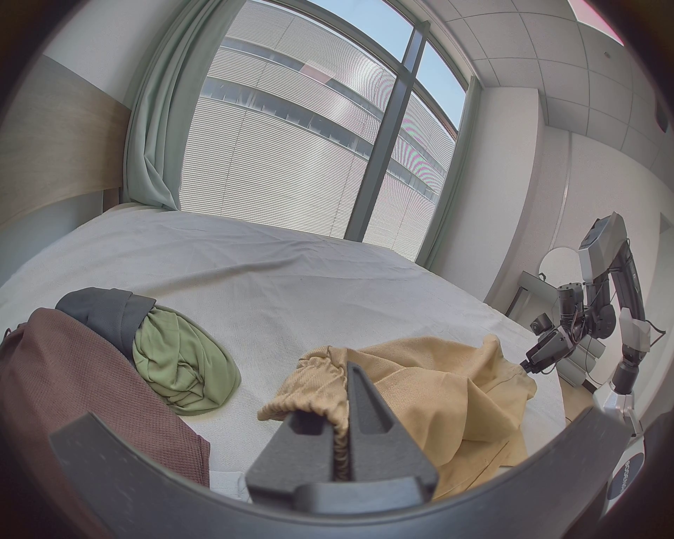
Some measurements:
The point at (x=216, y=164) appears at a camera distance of 803 mm.
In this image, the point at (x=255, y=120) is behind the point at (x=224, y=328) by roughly 564 mm.
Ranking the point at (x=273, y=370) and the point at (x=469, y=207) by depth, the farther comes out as the point at (x=469, y=207).
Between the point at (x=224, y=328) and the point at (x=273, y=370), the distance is 103 mm.
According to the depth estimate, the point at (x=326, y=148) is 1126 mm from the camera.
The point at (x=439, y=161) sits 1644 mm from the camera.
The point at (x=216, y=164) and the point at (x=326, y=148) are 726 mm apart.
